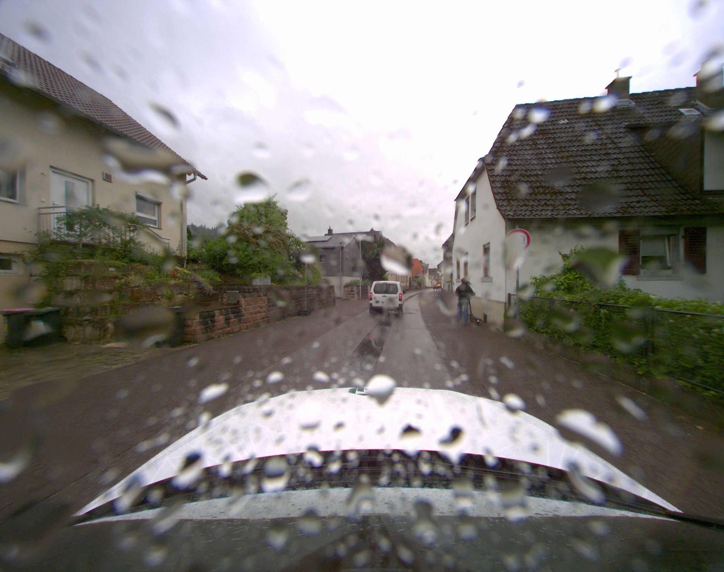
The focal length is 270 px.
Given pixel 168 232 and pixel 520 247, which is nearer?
pixel 520 247

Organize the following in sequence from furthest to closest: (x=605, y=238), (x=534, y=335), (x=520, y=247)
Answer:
(x=605, y=238), (x=520, y=247), (x=534, y=335)

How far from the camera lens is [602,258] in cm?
708

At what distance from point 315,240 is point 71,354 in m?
23.9

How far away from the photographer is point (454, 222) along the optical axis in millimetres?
16057

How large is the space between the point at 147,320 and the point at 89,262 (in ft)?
7.47

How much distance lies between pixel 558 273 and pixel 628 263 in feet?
7.86

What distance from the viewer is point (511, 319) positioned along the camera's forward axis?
26.1 feet

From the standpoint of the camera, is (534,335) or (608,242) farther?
(608,242)

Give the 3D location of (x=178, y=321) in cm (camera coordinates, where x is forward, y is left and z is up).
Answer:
(645, 449, -87)

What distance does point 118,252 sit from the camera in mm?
8372

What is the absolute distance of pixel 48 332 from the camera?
6.51m

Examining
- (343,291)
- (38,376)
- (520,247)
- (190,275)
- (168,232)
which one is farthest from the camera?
(343,291)

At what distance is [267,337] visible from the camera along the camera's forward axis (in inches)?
313

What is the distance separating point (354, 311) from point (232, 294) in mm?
8220

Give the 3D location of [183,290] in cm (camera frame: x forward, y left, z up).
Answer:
(911, 616, -19)

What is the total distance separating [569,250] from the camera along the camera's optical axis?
7916mm

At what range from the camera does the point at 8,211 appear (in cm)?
693

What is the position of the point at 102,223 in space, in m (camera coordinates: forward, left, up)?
(7.87, 7.67, 1.75)

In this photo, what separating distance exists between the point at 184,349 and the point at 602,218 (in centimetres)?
1135

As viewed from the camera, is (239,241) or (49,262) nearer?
(49,262)

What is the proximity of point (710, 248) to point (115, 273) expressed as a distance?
16.8 meters

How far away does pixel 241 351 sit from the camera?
628cm
